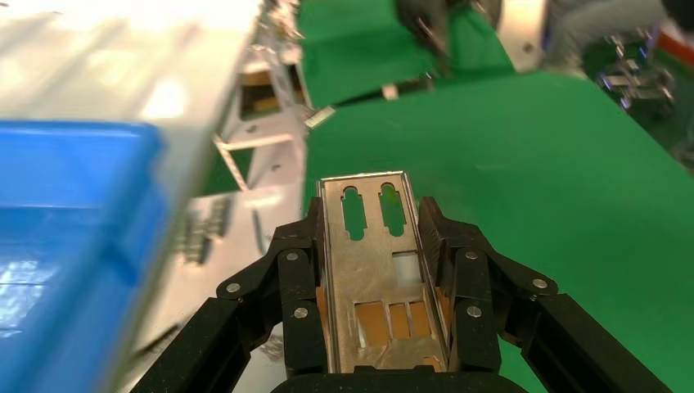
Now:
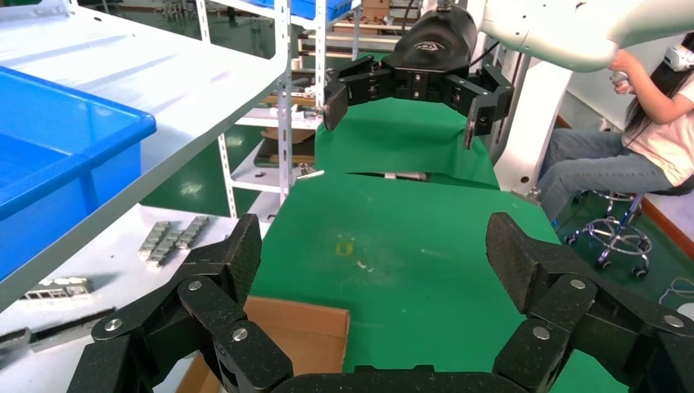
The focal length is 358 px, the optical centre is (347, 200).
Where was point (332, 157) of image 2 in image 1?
[324, 86]
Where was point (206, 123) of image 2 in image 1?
[207, 102]
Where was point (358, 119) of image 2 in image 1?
[340, 36]
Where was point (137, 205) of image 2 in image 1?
hidden
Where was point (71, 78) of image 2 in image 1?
[11, 97]
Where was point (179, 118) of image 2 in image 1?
[169, 107]
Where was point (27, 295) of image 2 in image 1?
hidden
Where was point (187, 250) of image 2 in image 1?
[220, 239]
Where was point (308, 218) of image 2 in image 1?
[338, 168]
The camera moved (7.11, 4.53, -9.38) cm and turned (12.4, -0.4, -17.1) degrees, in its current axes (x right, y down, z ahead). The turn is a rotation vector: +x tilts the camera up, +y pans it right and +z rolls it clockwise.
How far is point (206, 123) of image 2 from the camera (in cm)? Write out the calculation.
In image 1: (207, 102)
Lens distortion: small
Without the rotation = (207, 102) rotated by (-12.4, 0.4, 17.1) degrees = (238, 147)
Parallax in x = 238 - 206 = 32 px
Pixels from centre = 238 - 347 = -109 px
Depth = (focal length * move right - pixels from centre * move ahead) / parallax = (358 * 7.11 - (-109) * (-9.38)) / 32 = (2545.38 - 1022.42) / 32 = 1522.96 / 32 = 47.6 cm
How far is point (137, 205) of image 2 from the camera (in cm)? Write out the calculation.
In image 1: hidden, so can't triangulate
Estimated depth: about 99.7 cm
